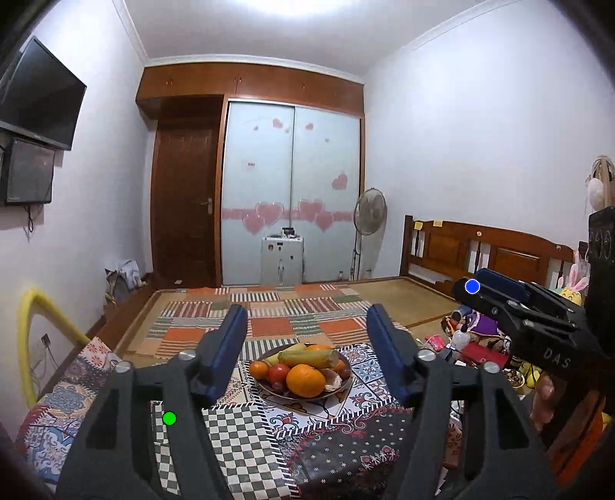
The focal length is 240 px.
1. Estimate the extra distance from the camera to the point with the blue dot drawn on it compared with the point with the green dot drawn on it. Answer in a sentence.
Compared with the point with the green dot drawn on it, the point with the blue dot drawn on it is farther from the lens by 8.4 cm.
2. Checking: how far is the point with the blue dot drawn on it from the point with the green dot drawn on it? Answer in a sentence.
Between the point with the blue dot drawn on it and the point with the green dot drawn on it, the distance is 18.0 cm.
